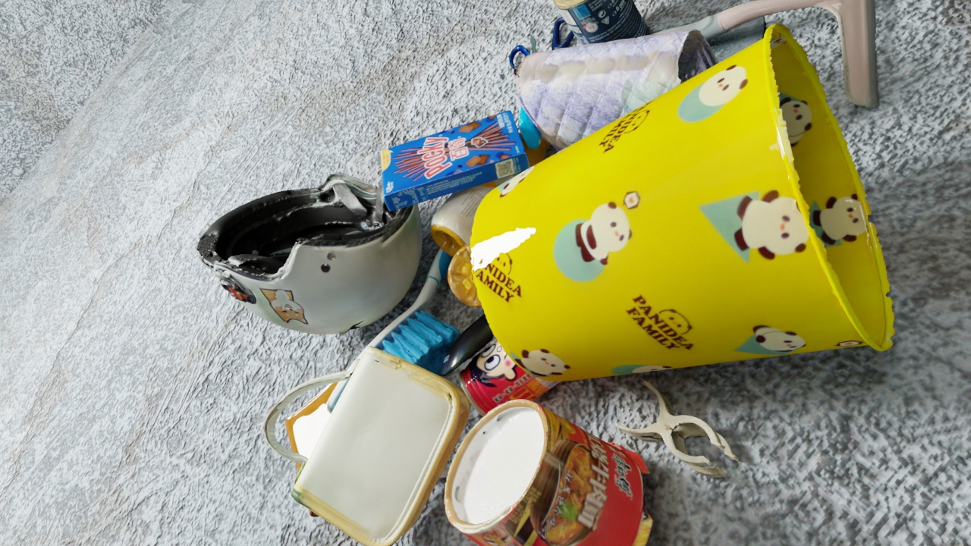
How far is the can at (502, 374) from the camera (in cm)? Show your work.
Opposite edges: (459, 376), (557, 382)
Physical span ≈ 9.3 cm
Apparent span = sqrt((557 - 459)^2 + (382 - 376)^2) = 98 px
Focal length ≈ 700 px
Depth = focal length * physical span / apparent span = 700 * 9.3 / 98 = 66.4 cm
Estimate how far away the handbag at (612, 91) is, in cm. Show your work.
Opposite edges: (533, 123), (700, 32)
Physical span ≈ 19.2 cm
Apparent span = sqrt((700 - 533)^2 + (123 - 32)^2) = 190 px
Depth = focal length * physical span / apparent span = 700 * 19.2 / 190 = 70.7 cm
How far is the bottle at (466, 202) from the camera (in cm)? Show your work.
Opposite edges: (544, 140), (445, 252)
Physical span ≈ 16.8 cm
Apparent span = sqrt((544 - 445)^2 + (252 - 140)^2) = 149 px
Depth = focal length * physical span / apparent span = 700 * 16.8 / 149 = 78.9 cm
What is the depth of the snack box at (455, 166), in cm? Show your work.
Opposite edges: (381, 184), (522, 139)
Physical span ≈ 16.1 cm
Apparent span = sqrt((522 - 381)^2 + (184 - 139)^2) = 148 px
Depth = focal length * physical span / apparent span = 700 * 16.1 / 148 = 76.1 cm
